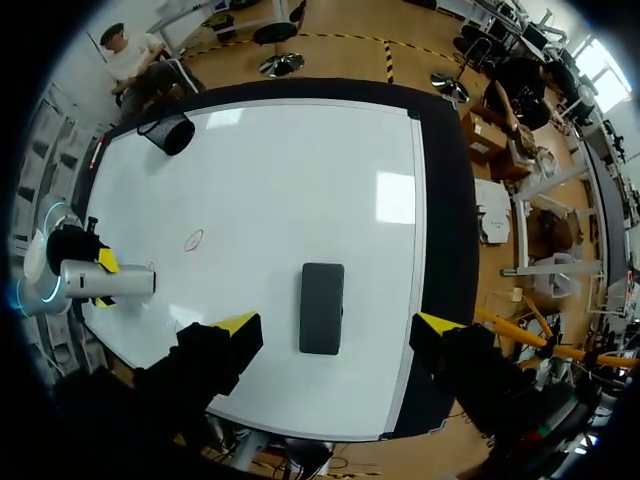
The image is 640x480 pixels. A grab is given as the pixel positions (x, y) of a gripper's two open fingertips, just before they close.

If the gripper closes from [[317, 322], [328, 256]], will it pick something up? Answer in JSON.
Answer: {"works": false, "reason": "finger_hits_object"}

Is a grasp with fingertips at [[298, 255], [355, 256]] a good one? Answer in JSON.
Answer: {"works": false, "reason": "slips"}

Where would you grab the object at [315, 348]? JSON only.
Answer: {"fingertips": [[295, 304], [348, 307]]}

